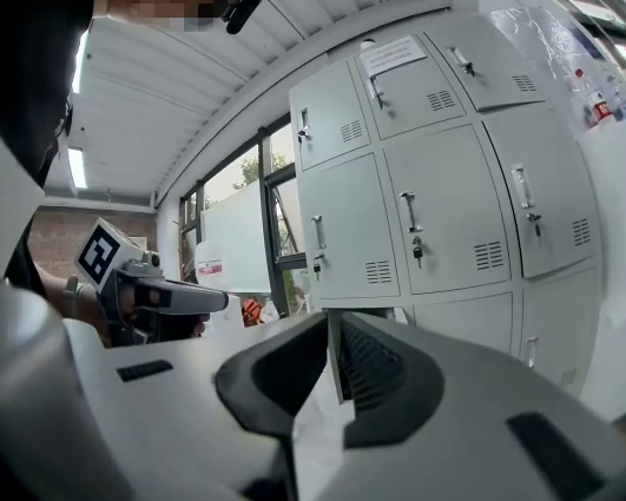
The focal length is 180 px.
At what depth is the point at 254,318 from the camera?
160.3cm

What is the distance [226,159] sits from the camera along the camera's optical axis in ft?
8.004

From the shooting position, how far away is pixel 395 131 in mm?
406

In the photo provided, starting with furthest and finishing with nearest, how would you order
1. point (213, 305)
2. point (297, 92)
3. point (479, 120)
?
point (297, 92) > point (479, 120) > point (213, 305)

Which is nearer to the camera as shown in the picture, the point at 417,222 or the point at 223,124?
the point at 417,222

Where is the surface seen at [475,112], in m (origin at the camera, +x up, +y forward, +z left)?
(0.354, 0.269, -0.426)

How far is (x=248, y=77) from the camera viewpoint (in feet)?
4.456

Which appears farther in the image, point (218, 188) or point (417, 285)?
point (218, 188)

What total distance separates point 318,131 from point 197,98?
216.8 centimetres

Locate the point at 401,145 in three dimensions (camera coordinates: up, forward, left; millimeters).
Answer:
(288, 403, -243)

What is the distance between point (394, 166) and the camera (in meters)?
0.422

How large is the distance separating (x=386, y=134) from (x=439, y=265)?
39.5 centimetres

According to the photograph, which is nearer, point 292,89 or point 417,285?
point 417,285

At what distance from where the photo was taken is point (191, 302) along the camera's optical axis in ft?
0.610

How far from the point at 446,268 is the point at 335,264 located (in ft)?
1.028

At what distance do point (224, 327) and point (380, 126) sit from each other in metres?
1.628

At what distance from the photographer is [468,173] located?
315 mm

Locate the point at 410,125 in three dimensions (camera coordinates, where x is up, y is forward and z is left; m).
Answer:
(0.346, 0.378, -0.270)

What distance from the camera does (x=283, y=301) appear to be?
1.745 meters

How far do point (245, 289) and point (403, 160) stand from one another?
2255 millimetres

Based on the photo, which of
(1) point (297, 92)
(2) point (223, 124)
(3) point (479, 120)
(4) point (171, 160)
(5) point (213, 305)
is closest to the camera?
(5) point (213, 305)

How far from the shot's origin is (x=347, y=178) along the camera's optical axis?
0.506 m

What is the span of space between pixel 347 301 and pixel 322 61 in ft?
6.046
